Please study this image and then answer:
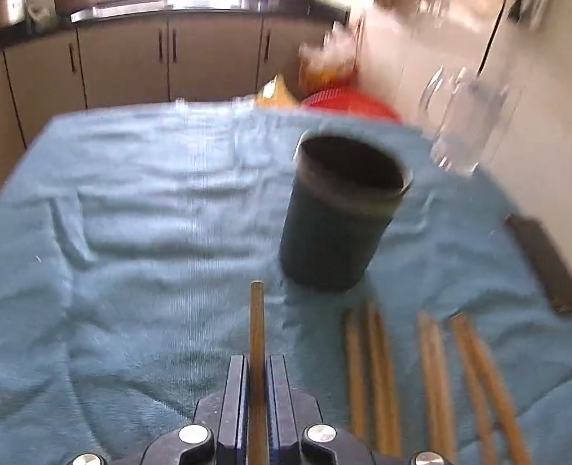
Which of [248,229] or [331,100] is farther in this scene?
[331,100]

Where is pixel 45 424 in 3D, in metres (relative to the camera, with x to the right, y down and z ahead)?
(-0.149, 0.116, 0.152)

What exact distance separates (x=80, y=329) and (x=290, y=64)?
1.392 metres

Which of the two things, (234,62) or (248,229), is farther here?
(234,62)

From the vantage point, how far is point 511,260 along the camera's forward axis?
357 mm

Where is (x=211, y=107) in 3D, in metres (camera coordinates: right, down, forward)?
(-0.111, -0.196, 0.507)

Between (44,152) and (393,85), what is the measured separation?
3.185ft

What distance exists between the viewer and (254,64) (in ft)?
4.338

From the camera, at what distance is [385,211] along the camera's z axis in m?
0.224

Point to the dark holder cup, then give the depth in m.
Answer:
[339,215], 0.222 m

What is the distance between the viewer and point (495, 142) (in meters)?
0.622

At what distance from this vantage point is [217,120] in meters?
0.475

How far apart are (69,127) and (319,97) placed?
2.343 feet

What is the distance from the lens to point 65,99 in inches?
47.20

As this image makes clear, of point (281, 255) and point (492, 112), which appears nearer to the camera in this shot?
point (281, 255)

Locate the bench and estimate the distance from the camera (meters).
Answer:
(124, 249), 0.272 meters

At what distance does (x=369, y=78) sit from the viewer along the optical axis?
1130mm

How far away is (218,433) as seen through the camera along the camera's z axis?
76 mm

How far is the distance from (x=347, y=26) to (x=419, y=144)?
989 mm
